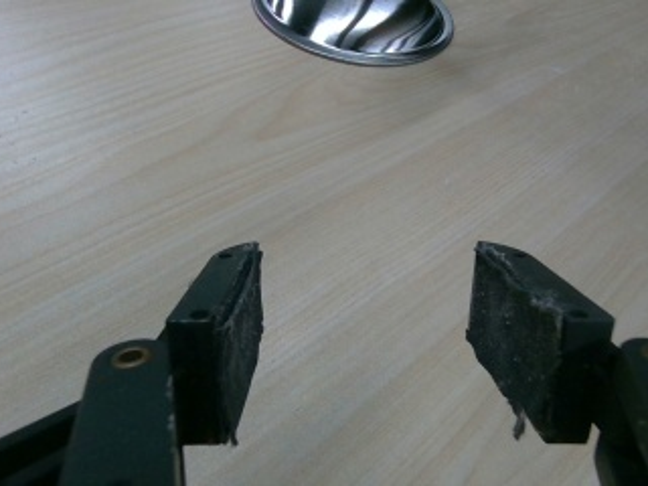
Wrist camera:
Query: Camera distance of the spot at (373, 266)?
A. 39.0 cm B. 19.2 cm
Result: B
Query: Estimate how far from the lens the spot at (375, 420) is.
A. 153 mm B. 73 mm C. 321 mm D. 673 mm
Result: A
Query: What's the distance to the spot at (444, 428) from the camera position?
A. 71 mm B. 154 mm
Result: B
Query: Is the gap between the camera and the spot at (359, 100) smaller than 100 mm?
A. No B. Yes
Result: A
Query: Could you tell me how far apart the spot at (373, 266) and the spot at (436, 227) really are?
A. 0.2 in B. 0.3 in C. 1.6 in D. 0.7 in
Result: C
